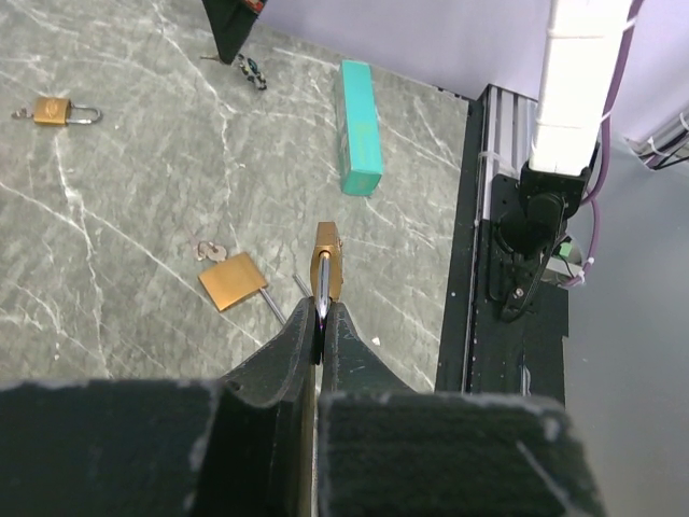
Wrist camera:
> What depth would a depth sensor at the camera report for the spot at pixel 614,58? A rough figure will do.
13 inches from the camera.
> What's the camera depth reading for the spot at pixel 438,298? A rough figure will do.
Roughly 20 inches from the viewpoint.
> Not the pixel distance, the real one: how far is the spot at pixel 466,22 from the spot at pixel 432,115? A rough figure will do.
It comes to 6 inches.
